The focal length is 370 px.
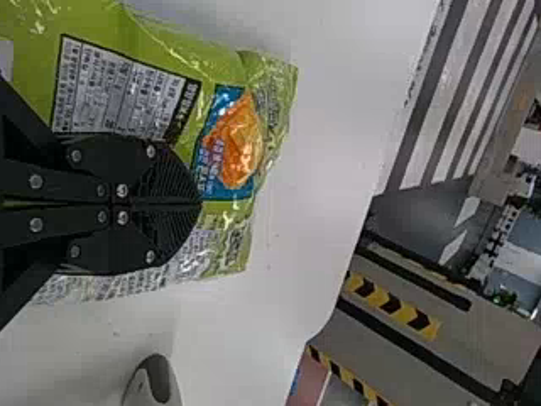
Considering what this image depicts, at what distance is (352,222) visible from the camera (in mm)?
515

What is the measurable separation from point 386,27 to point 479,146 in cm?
544.9

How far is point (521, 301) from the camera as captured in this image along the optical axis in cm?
1187.0

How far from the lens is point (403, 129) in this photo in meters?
2.534

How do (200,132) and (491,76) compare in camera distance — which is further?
(491,76)

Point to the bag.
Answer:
[31, 51]

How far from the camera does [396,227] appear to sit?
11.198ft

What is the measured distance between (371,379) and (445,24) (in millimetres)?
2407

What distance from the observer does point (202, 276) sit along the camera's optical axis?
0.259m

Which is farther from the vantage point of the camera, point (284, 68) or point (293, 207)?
point (293, 207)

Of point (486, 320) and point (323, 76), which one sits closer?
point (323, 76)

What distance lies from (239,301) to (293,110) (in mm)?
196

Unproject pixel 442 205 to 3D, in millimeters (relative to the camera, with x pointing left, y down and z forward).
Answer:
(-2267, 34, 4636)

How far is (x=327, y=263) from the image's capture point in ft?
1.660

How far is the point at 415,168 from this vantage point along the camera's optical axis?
3101 millimetres

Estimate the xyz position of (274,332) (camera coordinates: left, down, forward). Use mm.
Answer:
(-6, 164, 466)

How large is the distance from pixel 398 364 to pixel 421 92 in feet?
6.049

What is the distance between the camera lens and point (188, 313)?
1.060 feet
